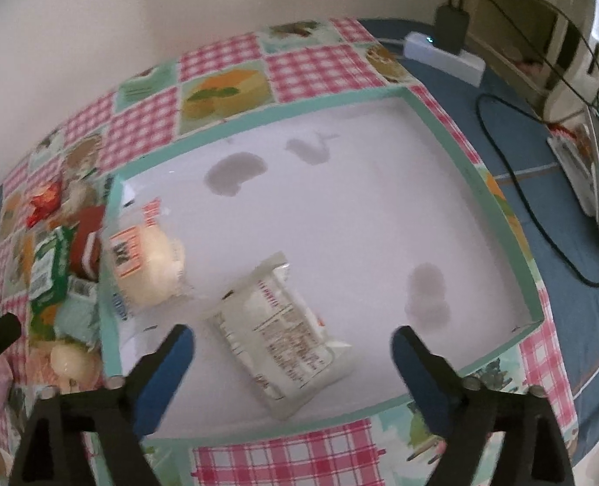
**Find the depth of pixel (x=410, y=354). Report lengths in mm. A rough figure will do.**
83 mm

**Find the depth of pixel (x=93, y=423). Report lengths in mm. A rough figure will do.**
44 mm

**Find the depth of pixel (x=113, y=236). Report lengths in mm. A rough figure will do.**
148 mm

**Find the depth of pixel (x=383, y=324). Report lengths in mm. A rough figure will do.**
154 mm

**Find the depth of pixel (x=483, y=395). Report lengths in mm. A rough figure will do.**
55 mm

